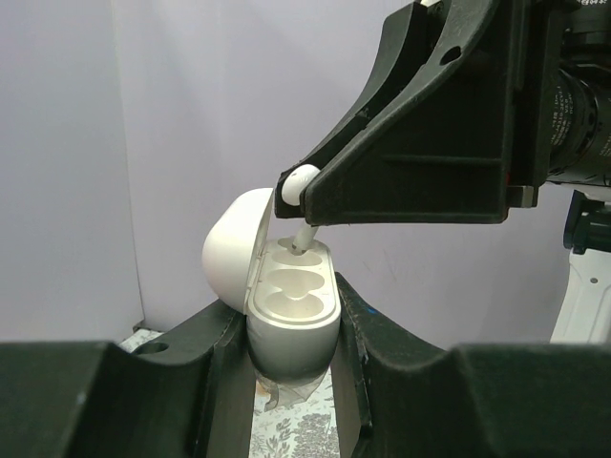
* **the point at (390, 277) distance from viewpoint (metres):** 0.721
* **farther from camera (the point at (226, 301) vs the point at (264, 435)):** point at (264, 435)
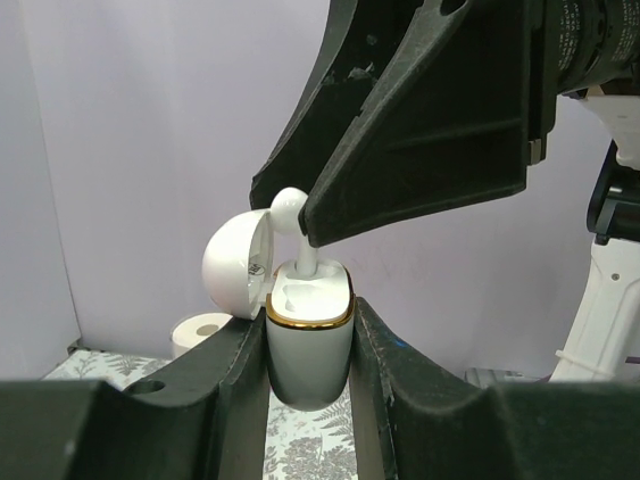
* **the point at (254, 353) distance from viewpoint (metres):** 0.097
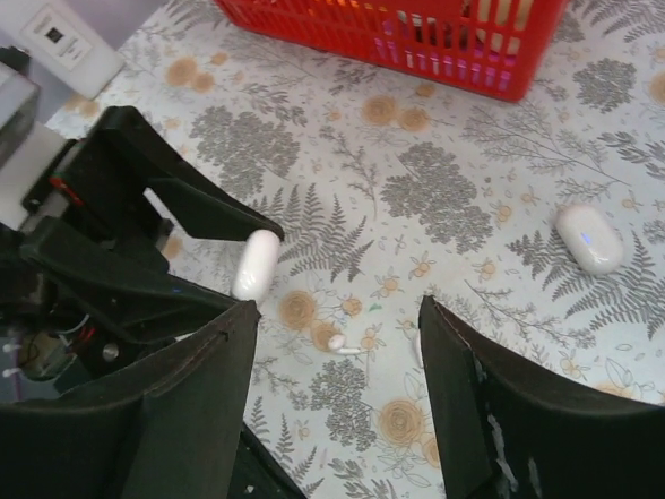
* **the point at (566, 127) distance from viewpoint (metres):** 0.438
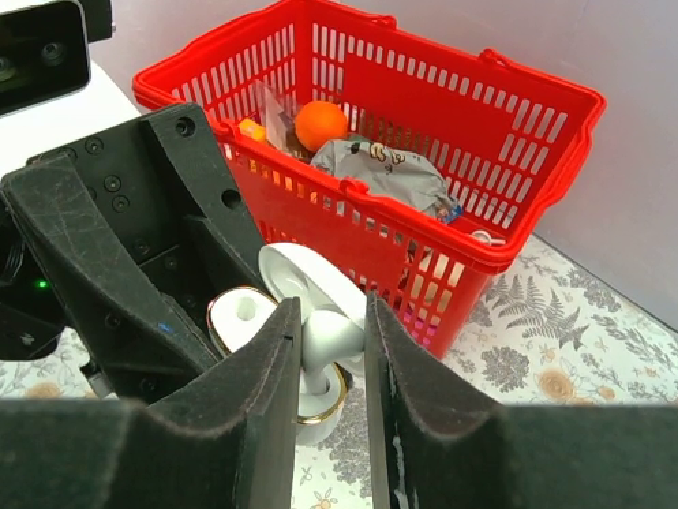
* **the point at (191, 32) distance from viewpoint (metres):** 0.768
